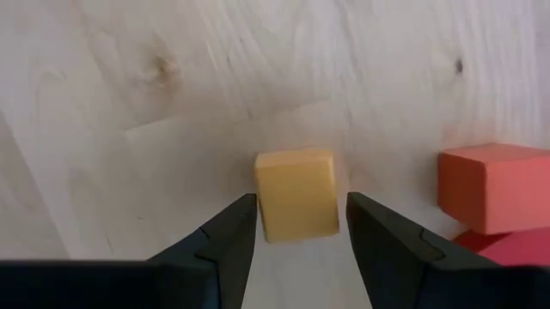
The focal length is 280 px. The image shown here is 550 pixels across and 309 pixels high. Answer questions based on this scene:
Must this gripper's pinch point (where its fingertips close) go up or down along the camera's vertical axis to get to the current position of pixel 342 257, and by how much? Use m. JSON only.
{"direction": "down", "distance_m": 0.032}

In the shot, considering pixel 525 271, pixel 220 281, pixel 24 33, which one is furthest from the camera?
pixel 24 33

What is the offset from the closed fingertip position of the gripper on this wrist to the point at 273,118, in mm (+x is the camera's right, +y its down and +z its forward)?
(-12, -35, 17)

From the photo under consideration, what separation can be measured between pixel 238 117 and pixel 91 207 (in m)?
0.082

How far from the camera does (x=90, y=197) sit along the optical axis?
13.1cm

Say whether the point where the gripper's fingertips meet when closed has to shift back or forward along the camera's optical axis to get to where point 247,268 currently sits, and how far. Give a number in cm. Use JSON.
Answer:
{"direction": "back", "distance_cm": 2.0}

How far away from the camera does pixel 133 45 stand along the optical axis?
0.119 metres

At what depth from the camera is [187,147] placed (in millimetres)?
127

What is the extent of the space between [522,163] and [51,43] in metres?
0.195

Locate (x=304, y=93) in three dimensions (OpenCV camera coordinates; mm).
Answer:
(13, -27, 124)

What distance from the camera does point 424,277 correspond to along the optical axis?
0.196 feet

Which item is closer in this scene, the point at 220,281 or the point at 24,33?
the point at 220,281

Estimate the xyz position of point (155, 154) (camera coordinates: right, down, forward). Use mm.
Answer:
(-55, 0, 128)

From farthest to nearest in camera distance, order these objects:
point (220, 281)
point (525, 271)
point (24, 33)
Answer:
point (24, 33) > point (220, 281) > point (525, 271)

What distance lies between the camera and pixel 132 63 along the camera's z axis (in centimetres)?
12.1

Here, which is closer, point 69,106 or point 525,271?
point 525,271

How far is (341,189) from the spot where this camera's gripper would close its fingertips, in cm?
3.1

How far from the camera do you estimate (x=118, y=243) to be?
0.442 ft

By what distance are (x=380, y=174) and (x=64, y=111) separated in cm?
14.6

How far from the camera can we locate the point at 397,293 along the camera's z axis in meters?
0.071

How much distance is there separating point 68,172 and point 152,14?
81mm

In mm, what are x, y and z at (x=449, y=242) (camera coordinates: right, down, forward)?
(42, 21, 67)

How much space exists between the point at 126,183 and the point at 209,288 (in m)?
0.095

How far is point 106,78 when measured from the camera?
121 mm

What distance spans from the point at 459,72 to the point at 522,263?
9.1cm

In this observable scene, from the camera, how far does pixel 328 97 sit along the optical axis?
0.125m

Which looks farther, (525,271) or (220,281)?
(220,281)
